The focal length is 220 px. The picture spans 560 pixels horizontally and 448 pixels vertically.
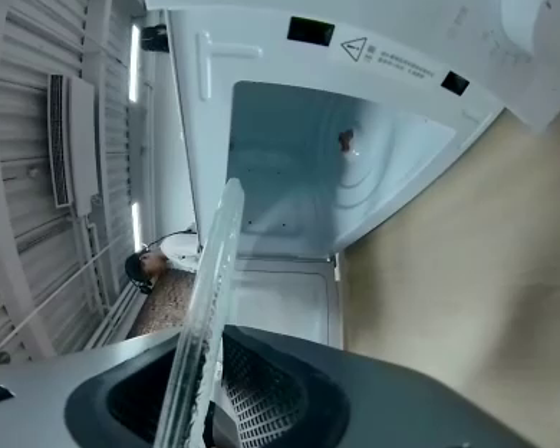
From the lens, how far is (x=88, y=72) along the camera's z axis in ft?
5.58

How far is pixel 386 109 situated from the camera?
245 millimetres

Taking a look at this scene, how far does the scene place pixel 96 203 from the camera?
7.299 feet

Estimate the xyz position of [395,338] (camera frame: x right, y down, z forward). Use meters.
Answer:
(0.153, 0.140, 0.260)

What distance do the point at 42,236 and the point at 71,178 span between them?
76.2cm

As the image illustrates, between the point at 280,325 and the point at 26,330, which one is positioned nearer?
the point at 280,325

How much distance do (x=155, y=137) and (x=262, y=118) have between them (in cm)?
410.9

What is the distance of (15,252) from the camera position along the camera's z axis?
0.88 metres

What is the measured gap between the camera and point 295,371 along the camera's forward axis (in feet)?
0.23

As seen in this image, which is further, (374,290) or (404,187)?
(374,290)

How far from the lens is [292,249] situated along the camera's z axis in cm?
38.7

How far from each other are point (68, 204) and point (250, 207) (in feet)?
7.84

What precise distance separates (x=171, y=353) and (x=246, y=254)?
290 millimetres

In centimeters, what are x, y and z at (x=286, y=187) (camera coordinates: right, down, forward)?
(1.5, -7.8, 47.3)

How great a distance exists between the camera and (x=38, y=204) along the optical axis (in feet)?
4.43

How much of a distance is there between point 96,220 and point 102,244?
1.312ft

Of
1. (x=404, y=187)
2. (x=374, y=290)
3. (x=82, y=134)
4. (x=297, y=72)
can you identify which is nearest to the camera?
(x=297, y=72)

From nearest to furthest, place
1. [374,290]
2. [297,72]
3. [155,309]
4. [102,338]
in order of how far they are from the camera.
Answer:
[297,72] < [374,290] < [102,338] < [155,309]

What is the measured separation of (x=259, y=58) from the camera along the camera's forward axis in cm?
9.7

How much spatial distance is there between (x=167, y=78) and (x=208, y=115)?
446.7 centimetres

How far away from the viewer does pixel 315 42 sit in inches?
3.70

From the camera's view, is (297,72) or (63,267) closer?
(297,72)

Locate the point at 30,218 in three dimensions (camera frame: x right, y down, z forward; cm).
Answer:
(-247.5, -4.5, 125.9)
